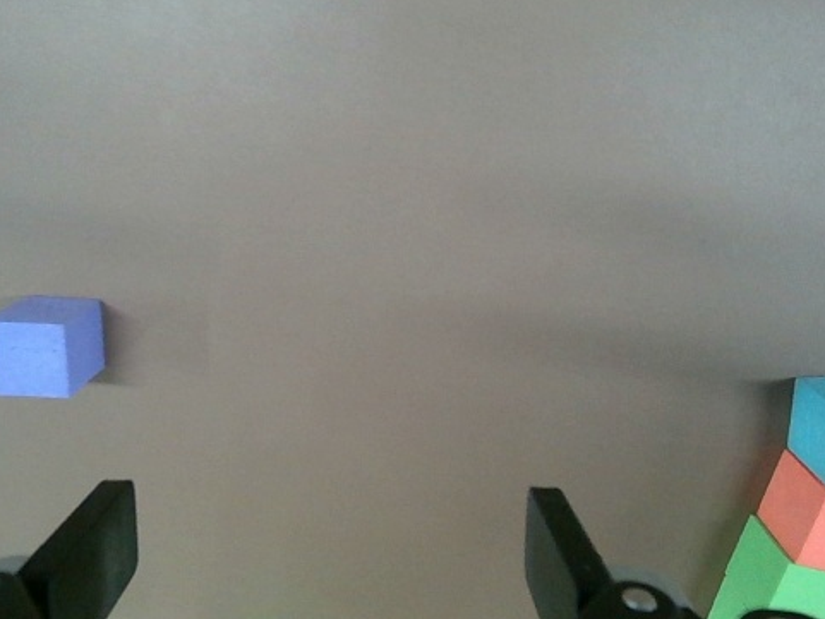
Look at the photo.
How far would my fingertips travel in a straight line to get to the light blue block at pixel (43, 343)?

About 15.8 in.

